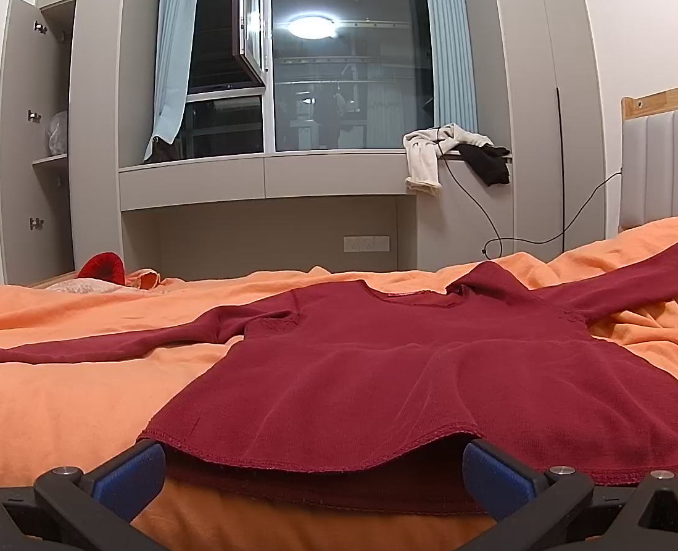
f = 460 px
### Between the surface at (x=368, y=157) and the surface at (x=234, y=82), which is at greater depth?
the surface at (x=234, y=82)

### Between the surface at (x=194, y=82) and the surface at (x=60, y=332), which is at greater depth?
the surface at (x=194, y=82)

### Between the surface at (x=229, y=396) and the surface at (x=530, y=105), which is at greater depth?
the surface at (x=530, y=105)

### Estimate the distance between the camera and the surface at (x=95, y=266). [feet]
4.4 feet

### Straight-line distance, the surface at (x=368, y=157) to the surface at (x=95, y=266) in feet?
4.1 feet

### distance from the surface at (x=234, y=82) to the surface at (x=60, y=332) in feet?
8.1 feet

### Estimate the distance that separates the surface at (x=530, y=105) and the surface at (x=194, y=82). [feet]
6.3 feet

